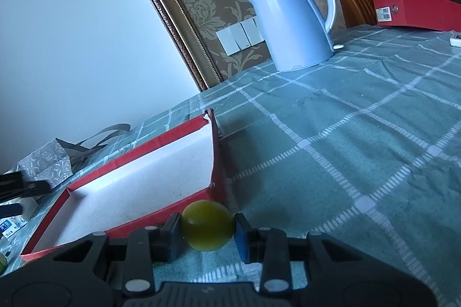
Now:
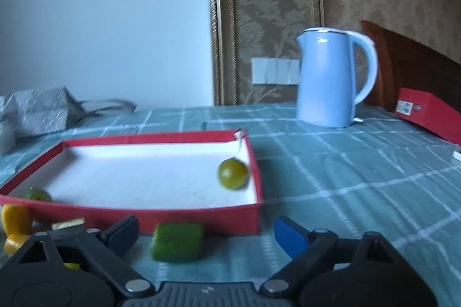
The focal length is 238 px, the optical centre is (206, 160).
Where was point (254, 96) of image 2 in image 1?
[236, 67]
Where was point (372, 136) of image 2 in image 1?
[357, 58]
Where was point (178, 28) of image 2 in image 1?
[136, 38]
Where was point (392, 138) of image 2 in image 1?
[380, 50]
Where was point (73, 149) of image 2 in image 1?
[76, 190]
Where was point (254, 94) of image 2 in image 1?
[235, 65]
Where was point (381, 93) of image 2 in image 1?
[358, 9]
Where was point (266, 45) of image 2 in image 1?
[224, 14]
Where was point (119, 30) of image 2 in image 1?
[86, 65]
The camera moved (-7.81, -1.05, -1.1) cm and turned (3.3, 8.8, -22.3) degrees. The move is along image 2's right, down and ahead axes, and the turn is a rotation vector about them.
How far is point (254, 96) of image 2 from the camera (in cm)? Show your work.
Same point in image 1: (236, 67)
Lens distortion: too large to triangulate
Depth by eye ≈ 76.8 cm
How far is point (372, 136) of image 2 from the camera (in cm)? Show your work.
Same point in image 1: (357, 58)
Lens distortion: too large to triangulate
Depth by eye ≈ 42.4 cm
